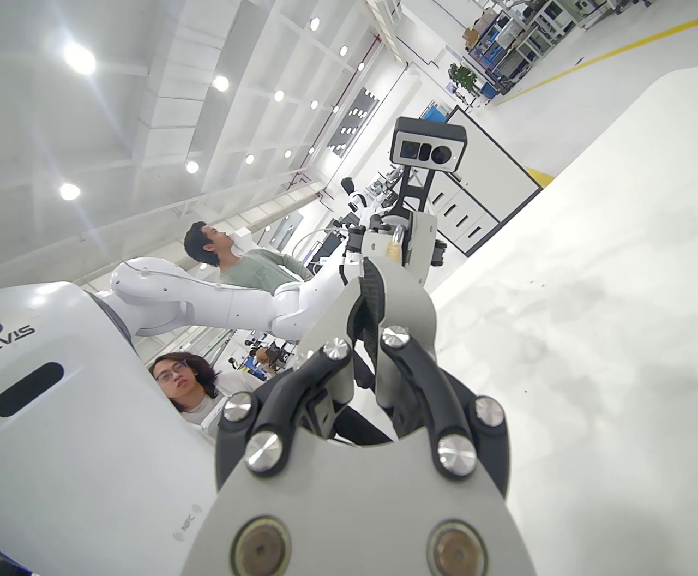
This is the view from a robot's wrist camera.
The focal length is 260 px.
From where the picture was taken, the spot at 218,130 is about 3728mm away.
Of the spot at 609,327 and the spot at 585,492, the one nearer the lens is the spot at 585,492.
Measured in 3D, the distance from the spot at 548,147 to the spot at 609,327 is 2662mm.
From the lens, the spot at 425,42 is about 4939mm away.
Depth-wise, of the spot at 627,236 and the spot at 548,147, the nearer is the spot at 627,236.
The spot at 248,468 sits 53mm from the camera.
The actual distance between the spot at 627,236 and the spot at 248,468 is close to 383mm.
